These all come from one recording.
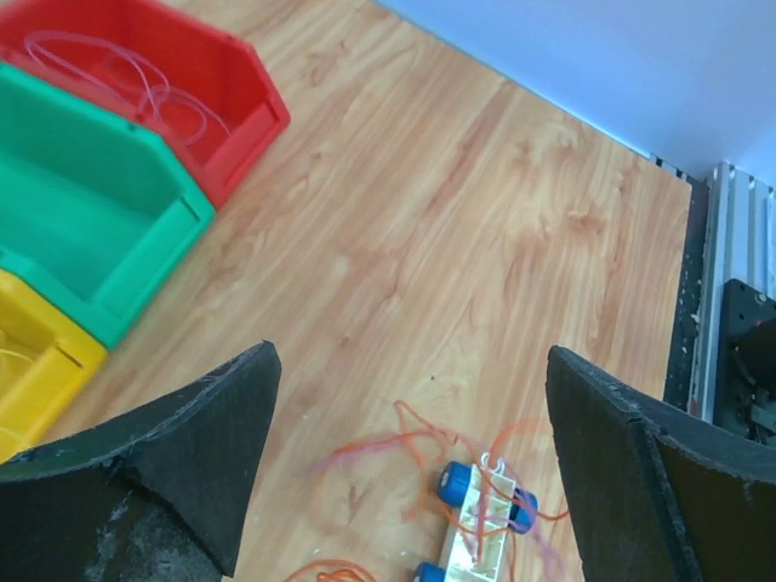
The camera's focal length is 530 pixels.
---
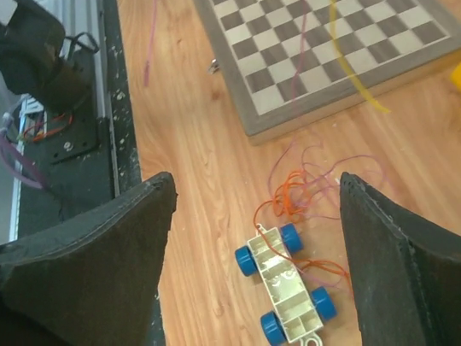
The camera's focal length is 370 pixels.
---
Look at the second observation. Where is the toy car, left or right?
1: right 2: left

1: right

